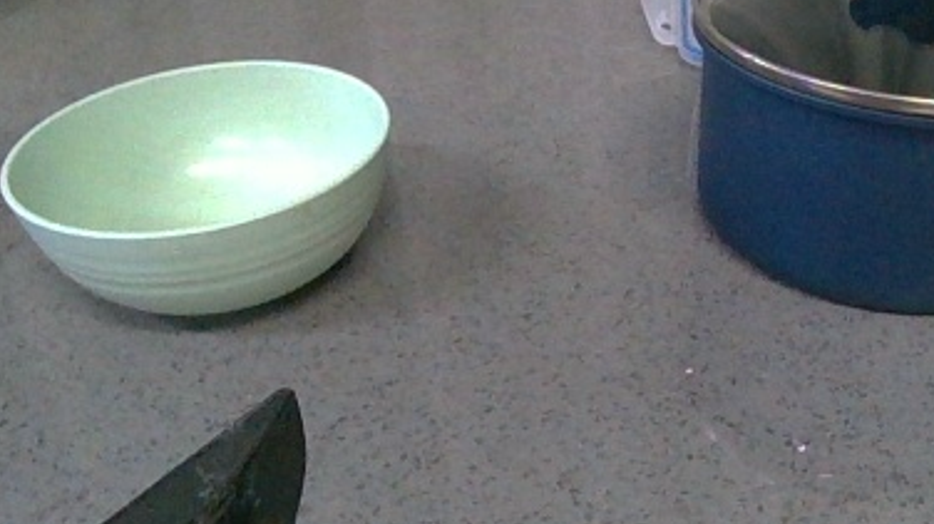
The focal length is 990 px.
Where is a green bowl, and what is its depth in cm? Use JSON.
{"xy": [199, 189], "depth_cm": 42.0}
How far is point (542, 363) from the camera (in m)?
0.343
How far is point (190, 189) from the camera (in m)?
0.419
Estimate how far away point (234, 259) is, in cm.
32.5
